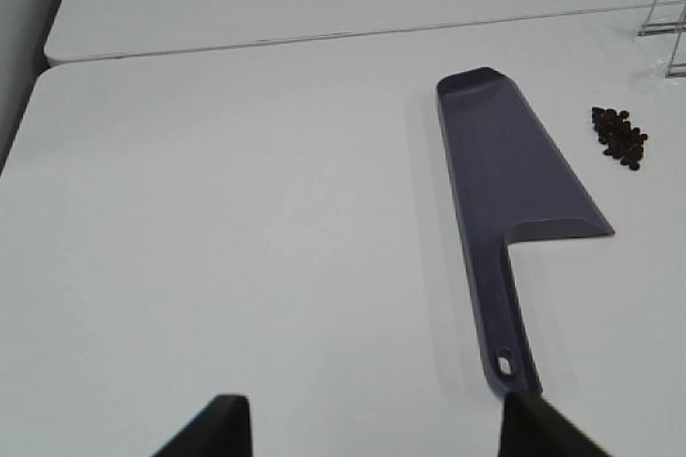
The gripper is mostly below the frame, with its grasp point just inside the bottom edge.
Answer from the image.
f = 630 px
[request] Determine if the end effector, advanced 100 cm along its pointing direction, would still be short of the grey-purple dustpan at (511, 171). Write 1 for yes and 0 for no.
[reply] 0
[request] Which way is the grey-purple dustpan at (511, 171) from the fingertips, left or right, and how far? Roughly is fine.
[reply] Right by 5 in
